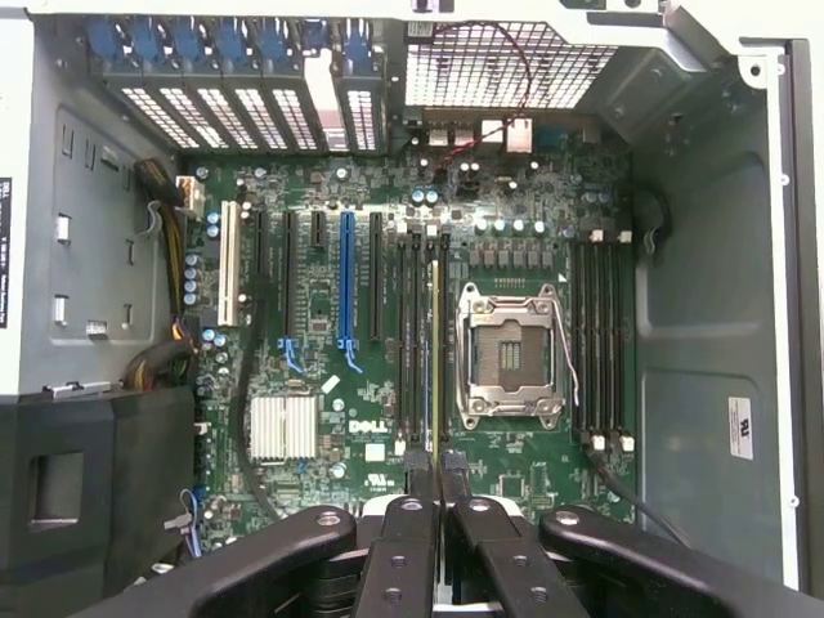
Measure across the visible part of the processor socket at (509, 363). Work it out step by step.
Real size ~ 8.4 cm
Opposite edges: (508, 296), (510, 415)
Size in the image = sqrt((510 - 508)**2 + (415 - 296)**2) = 119 px
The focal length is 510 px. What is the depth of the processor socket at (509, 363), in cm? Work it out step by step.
Depth = focal length * real size / size in the image = 510 * 8.4 / 119 = 36.0 cm
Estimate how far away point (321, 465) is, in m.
0.353
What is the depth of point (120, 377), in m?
0.287
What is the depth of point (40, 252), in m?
0.222
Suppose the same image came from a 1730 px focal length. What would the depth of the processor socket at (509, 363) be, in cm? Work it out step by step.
Depth = focal length * real size / size in the image = 1730 * 8.4 / 119 = 122.1 cm
